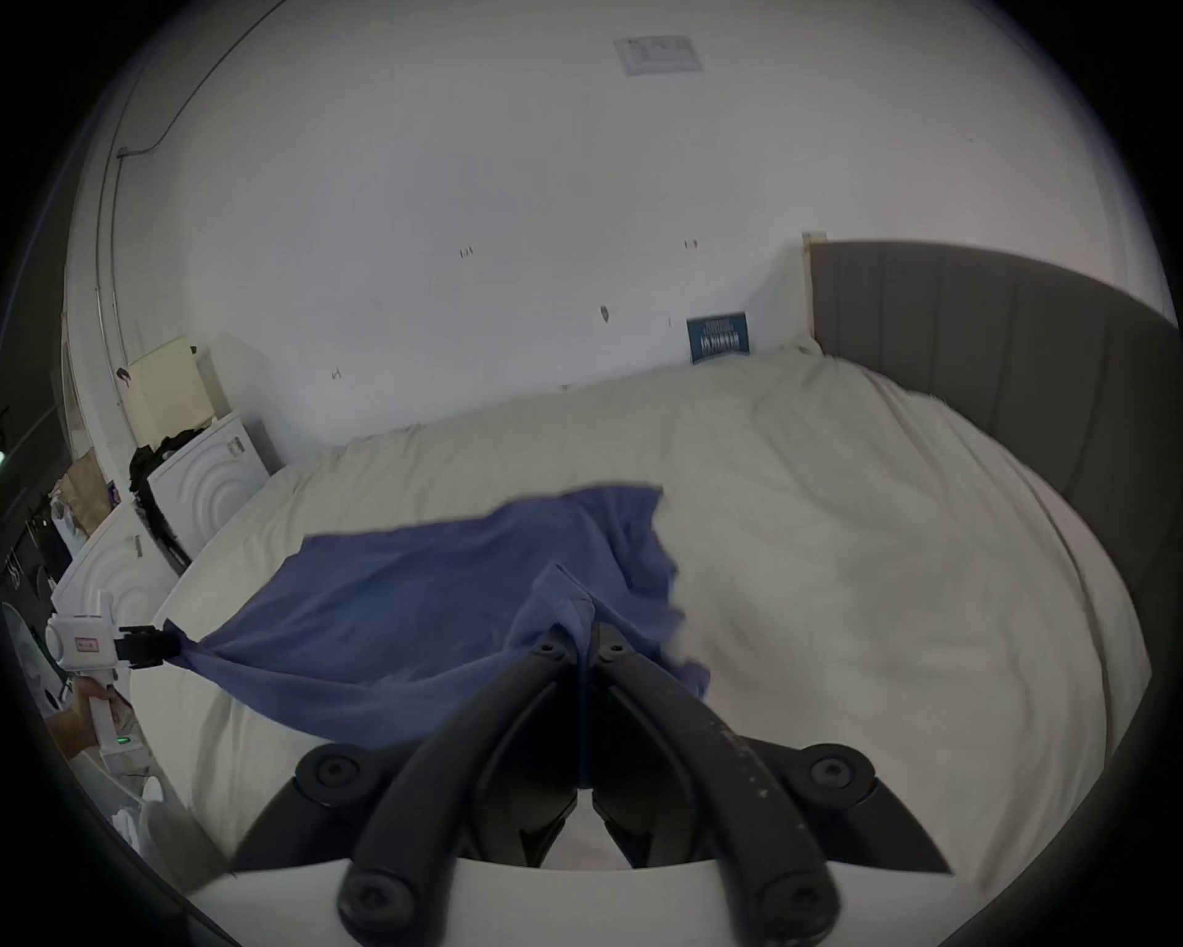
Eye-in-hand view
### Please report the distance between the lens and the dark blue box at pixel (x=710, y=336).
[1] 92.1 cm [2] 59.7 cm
1

